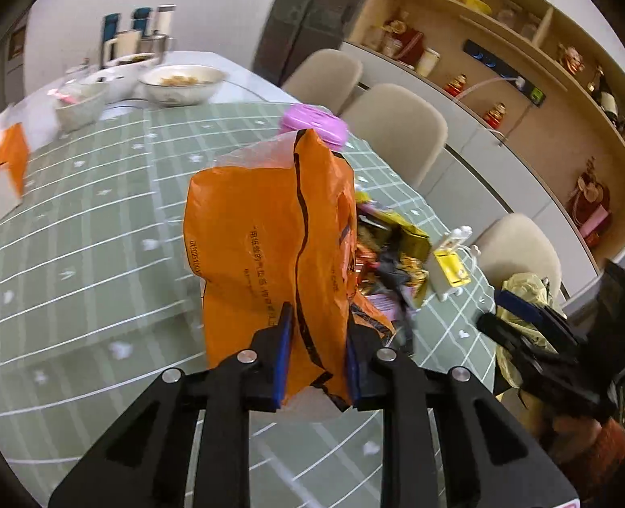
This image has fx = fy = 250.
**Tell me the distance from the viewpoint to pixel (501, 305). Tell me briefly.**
The range from the camera to pixel (501, 305) is 198 mm.

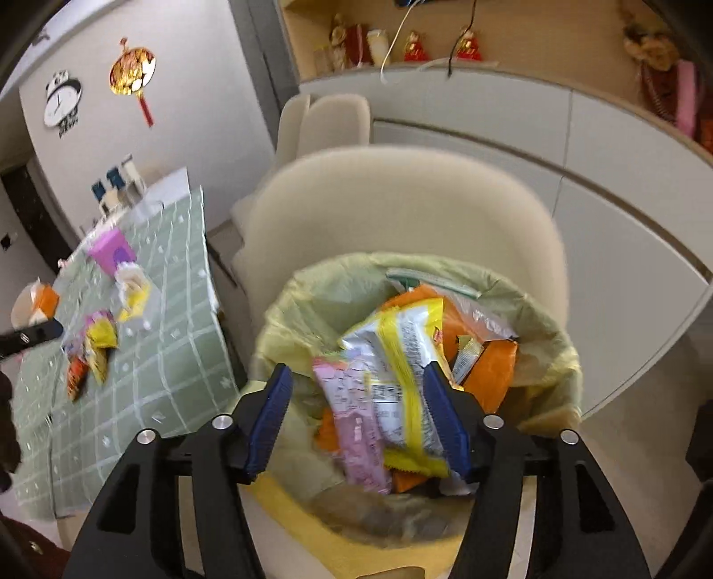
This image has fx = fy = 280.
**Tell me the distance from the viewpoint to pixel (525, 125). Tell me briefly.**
The range from the camera to pixel (525, 125) is 420 mm.

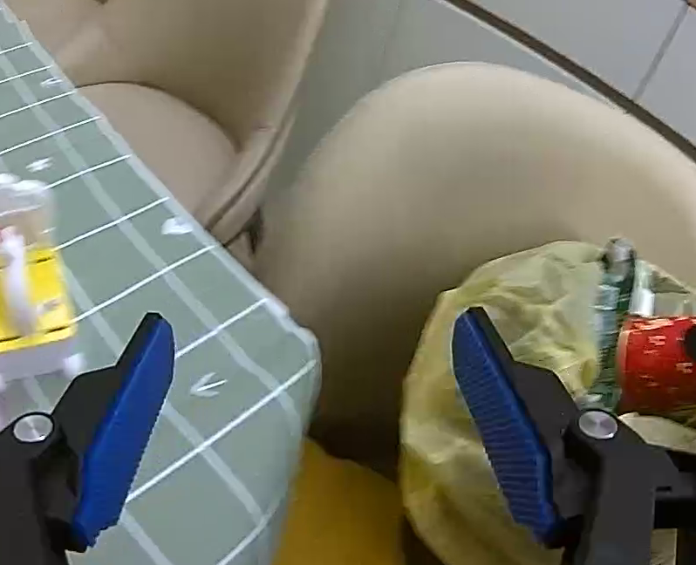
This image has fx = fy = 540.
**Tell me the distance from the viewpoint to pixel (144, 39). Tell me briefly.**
The range from the camera to pixel (144, 39) is 858 mm.

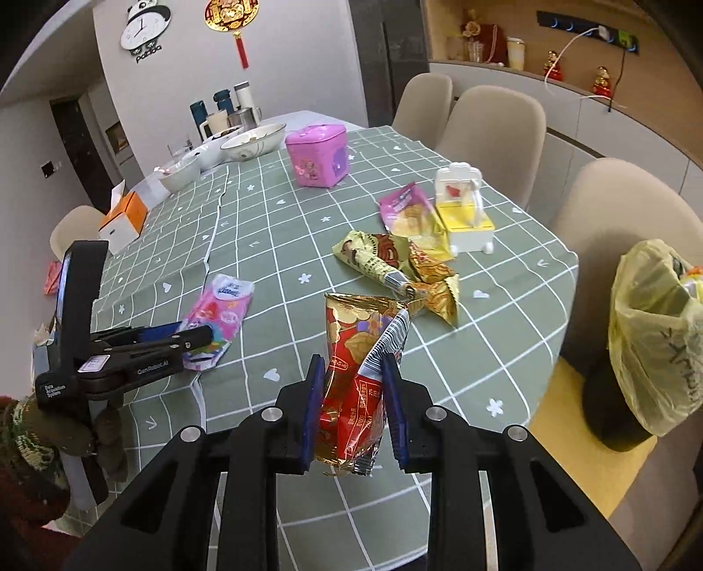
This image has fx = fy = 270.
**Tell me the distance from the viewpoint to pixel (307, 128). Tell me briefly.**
The range from the camera to pixel (307, 128) is 369 mm.

